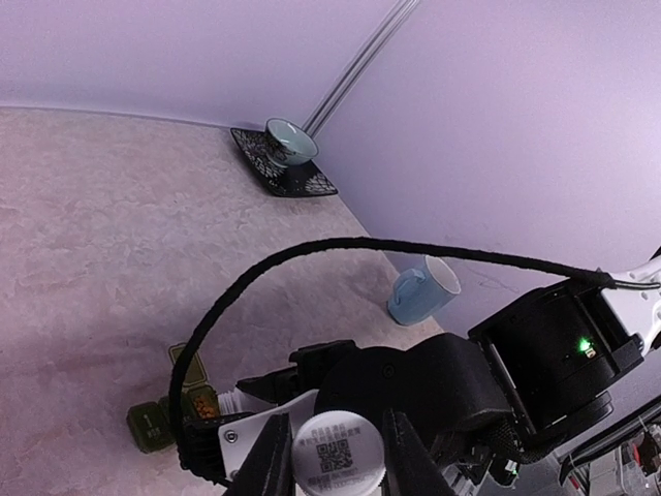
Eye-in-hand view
range to pixel (371,323) = 22 inches
pixel (306,353) → pixel (343,408) length = 4 inches
range to pixel (172,283) = 15 inches
